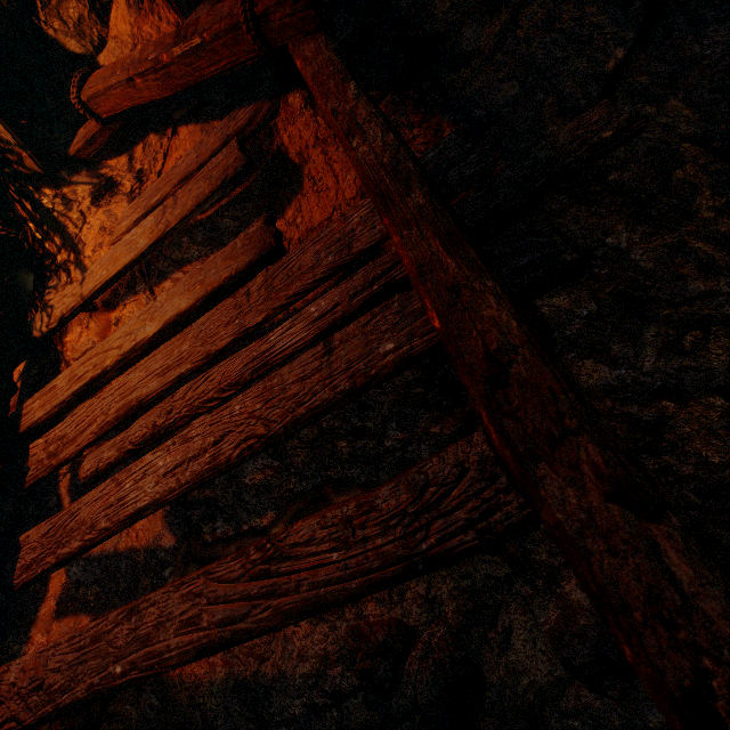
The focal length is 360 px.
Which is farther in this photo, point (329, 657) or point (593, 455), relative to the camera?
point (329, 657)

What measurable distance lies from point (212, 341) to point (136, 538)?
1.11 metres

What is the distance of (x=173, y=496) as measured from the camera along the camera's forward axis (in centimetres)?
142

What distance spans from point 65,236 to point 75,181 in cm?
39

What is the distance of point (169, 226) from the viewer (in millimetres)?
2094

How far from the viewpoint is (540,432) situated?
0.66 meters

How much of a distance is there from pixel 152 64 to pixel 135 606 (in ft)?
8.03

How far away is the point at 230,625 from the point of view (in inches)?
43.3

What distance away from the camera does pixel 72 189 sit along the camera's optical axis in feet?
8.12

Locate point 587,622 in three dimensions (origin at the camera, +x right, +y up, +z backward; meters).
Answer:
(0.79, -0.91, -1.29)

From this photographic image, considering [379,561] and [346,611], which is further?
[346,611]

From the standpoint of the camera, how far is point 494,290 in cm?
80

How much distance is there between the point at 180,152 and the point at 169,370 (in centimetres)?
170

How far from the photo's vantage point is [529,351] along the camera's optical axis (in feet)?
2.39

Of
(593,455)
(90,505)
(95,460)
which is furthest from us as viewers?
(95,460)

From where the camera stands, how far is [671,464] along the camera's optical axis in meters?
1.19

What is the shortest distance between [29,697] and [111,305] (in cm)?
195

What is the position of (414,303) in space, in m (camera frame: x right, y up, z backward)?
(0.16, 0.20, -1.19)

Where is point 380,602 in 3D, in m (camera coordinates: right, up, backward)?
(0.06, -0.92, -1.42)

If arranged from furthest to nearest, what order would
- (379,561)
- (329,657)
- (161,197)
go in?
1. (161,197)
2. (329,657)
3. (379,561)

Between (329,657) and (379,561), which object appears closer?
(379,561)

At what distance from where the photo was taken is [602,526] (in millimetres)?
570

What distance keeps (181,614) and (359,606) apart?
0.64 meters
